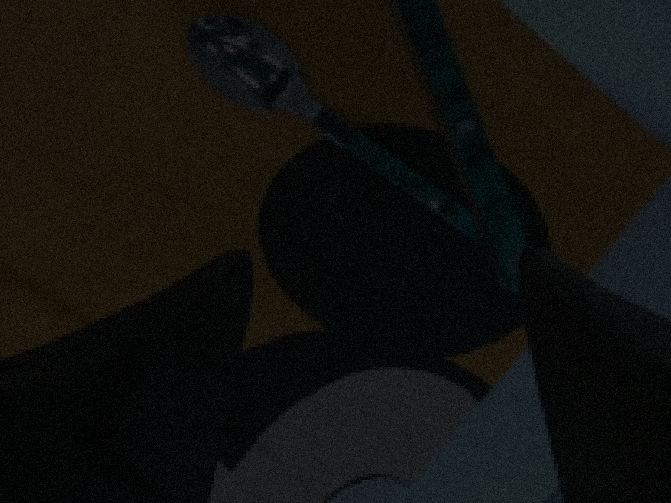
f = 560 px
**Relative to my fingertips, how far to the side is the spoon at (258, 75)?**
6.5 centimeters left

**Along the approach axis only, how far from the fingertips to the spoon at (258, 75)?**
about 15.0 centimeters

